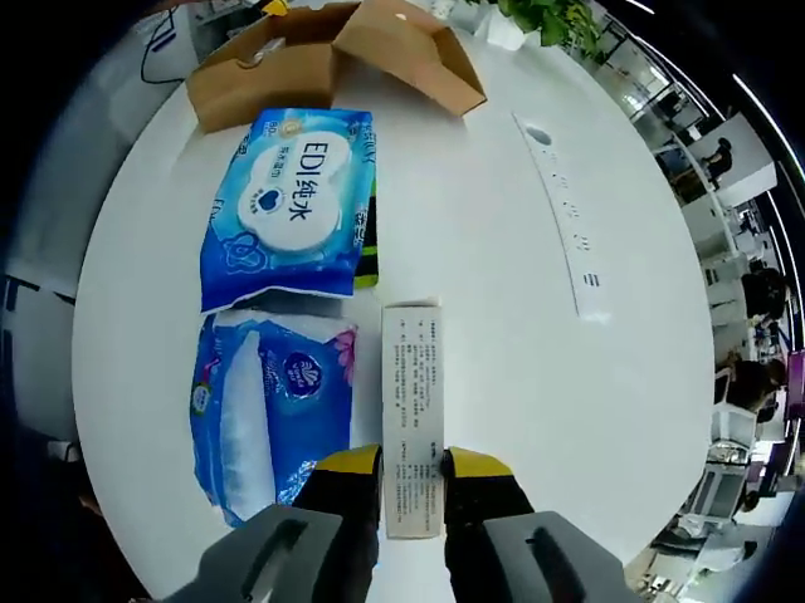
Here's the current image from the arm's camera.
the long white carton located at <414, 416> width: 3 cm.
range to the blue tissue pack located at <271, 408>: 10 cm.
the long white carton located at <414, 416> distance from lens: 11 cm.
